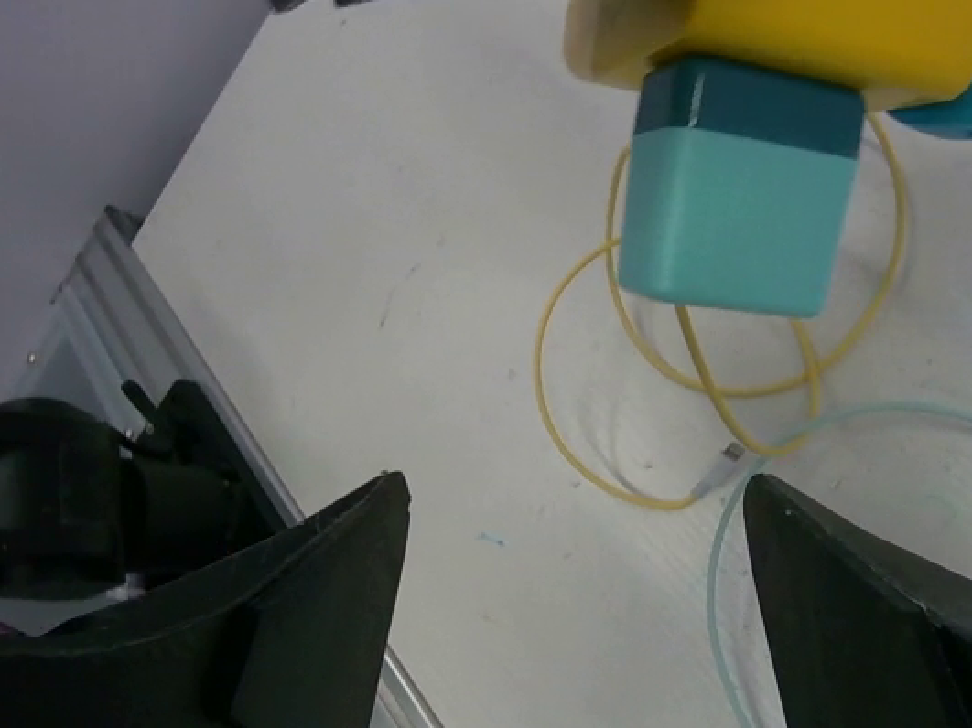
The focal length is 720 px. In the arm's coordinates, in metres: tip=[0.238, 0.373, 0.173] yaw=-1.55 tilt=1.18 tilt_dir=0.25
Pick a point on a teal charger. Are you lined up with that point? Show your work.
Teal charger: at (744, 149)
Spot straight below the gripper: (774, 535)
Offset right in the picture ~ 0.044 m (measured parallel to the ground, though from here the point appears left of the landing spot)
Offset up in the picture ~ 0.057 m
Picture right, in the arm's axes = (cos(yaw), sin(yaw)) = (cos(-1.55), sin(-1.55)) = (0.021, -1.000)
Picture up, in the arm's axes = (-sin(yaw), cos(yaw)) = (1.000, 0.021)
Move = offset right * picture right + offset up * picture up = 0.044 * (0.021, -1.000) + 0.057 * (1.000, 0.021) = (0.058, -0.043) m
Goal = tip + move = (0.238, 0.373) + (0.058, -0.043) = (0.296, 0.330) m
Distance to move = sqrt(0.058**2 + (-0.043)**2) = 0.072 m
Lined up (within 0.02 m)? 0.072 >= 0.02, so no
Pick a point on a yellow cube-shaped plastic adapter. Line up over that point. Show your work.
Yellow cube-shaped plastic adapter: at (890, 28)
Spot straight below the gripper: (774, 535)
Offset right in the picture ~ 0.071 m
Offset up in the picture ~ 0.074 m
Picture right, in the arm's axes = (cos(yaw), sin(yaw)) = (cos(-1.55), sin(-1.55)) = (0.021, -1.000)
Picture up, in the arm's axes = (-sin(yaw), cos(yaw)) = (1.000, 0.021)
Move = offset right * picture right + offset up * picture up = 0.071 * (0.021, -1.000) + 0.074 * (1.000, 0.021) = (0.075, -0.069) m
Goal = tip + move = (0.238, 0.373) + (0.075, -0.069) = (0.313, 0.304) m
Distance to move = sqrt(0.075**2 + (-0.069)**2) = 0.102 m
Lined up before the move (within 0.02 m)? 0.102 >= 0.02, so no
